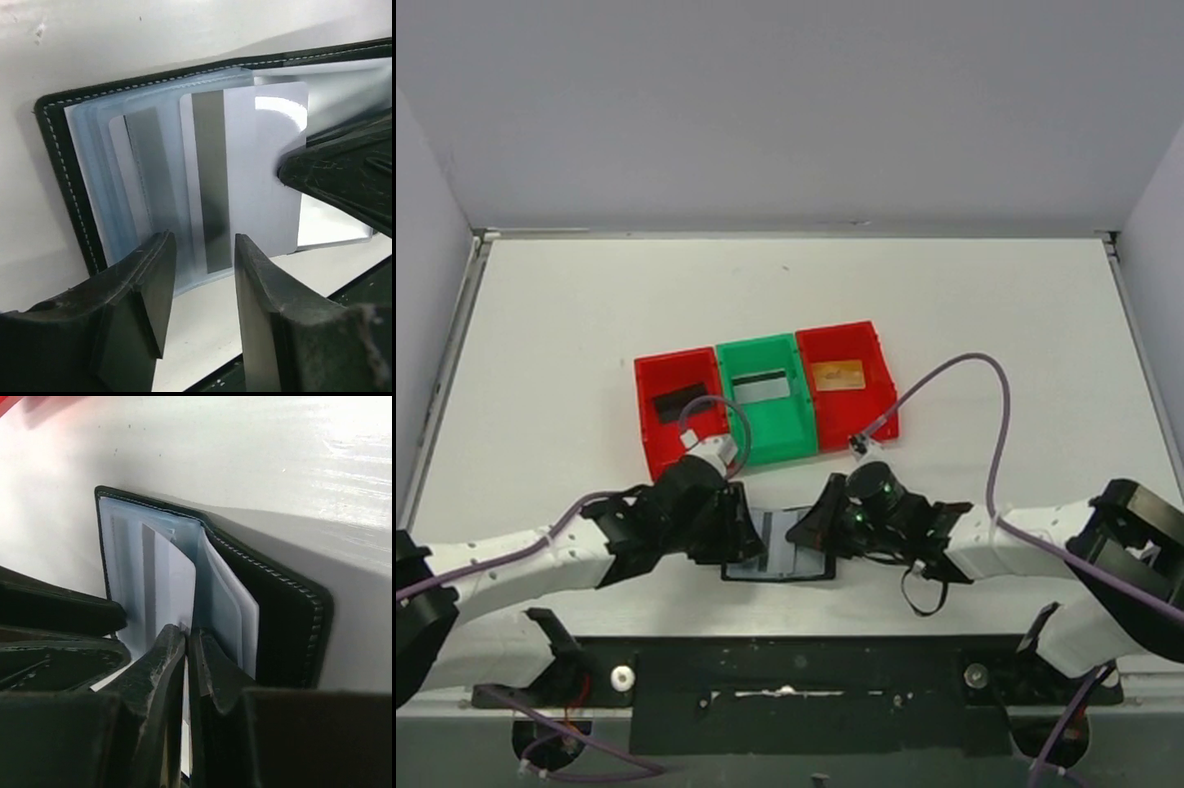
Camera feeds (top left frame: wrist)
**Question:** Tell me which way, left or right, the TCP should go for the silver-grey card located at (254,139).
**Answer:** Right.

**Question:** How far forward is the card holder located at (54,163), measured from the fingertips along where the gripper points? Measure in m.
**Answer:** 0.008 meters.

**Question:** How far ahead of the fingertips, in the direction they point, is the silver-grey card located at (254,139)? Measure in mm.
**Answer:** 36 millimeters.

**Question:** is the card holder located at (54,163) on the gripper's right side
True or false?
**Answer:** False.

